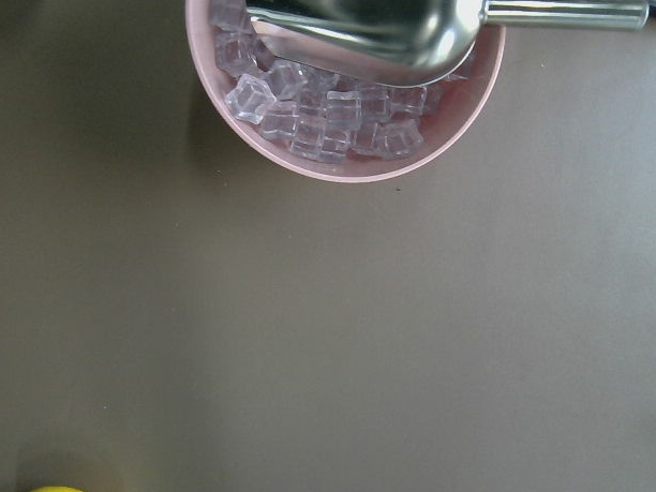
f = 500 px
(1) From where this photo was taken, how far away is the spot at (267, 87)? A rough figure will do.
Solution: about 13 in
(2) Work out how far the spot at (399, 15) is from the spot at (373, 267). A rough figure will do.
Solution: about 8 in
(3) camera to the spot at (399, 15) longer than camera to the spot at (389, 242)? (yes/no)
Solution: no
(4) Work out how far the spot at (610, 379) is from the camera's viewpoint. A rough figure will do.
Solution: about 18 in
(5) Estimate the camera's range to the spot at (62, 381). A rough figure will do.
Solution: about 16 in
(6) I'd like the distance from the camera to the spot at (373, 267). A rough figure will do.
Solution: about 17 in
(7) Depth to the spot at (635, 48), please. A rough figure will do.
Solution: about 17 in
